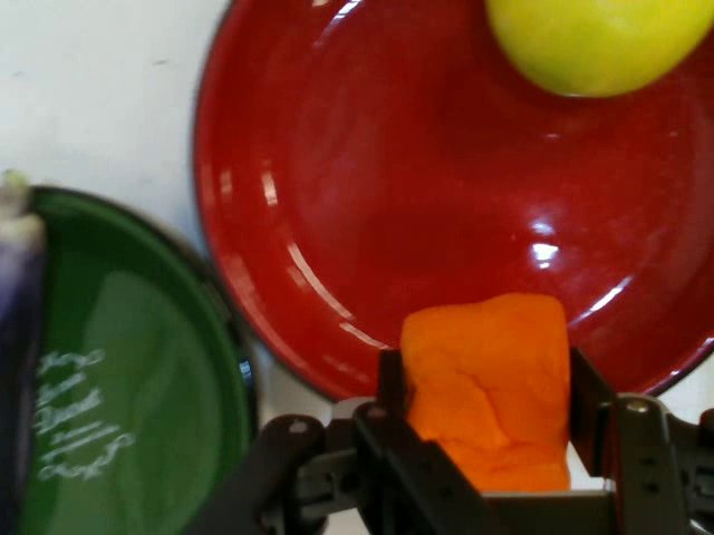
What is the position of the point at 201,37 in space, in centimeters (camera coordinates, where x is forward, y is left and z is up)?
(33.1, 7.6, 11.2)

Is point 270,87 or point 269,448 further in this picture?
point 270,87

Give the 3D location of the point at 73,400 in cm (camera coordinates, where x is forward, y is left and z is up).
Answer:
(34.1, 14.2, -6.7)

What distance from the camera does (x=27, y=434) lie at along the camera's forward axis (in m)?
0.341

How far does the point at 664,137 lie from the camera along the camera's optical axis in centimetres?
29.4

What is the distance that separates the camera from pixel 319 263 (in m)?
0.312

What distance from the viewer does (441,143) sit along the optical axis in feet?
1.012

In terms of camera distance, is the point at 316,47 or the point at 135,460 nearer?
the point at 316,47

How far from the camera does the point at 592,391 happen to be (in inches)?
5.95

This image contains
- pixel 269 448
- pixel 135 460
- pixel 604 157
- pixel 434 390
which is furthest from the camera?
pixel 135 460

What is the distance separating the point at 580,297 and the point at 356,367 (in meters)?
0.104

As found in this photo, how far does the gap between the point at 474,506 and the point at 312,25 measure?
0.853 ft

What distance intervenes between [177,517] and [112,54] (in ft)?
0.759

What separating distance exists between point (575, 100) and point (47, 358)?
0.924 feet

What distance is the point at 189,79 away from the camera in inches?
13.07

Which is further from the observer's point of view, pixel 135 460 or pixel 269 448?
pixel 135 460

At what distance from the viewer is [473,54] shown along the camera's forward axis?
12.01 inches

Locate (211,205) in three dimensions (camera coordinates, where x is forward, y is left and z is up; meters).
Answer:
(0.295, 0.064, 0.027)

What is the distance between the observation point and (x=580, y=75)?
26.2cm

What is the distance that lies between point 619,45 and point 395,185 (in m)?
0.109

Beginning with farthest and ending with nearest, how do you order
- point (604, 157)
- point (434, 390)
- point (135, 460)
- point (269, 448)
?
point (135, 460), point (604, 157), point (434, 390), point (269, 448)

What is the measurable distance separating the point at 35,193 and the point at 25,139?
0.054 m

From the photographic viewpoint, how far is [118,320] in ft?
1.097
